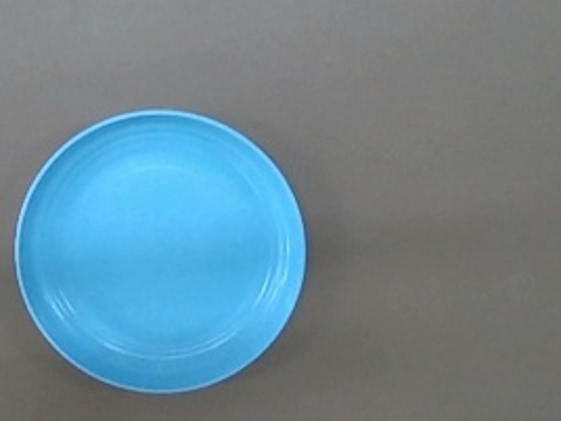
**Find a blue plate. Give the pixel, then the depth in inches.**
(162, 252), 22.3 inches

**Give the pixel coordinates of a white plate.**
can't see any white plate

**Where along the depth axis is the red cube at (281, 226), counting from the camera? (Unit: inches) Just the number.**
no red cube in this image

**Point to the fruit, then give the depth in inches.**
not in frame

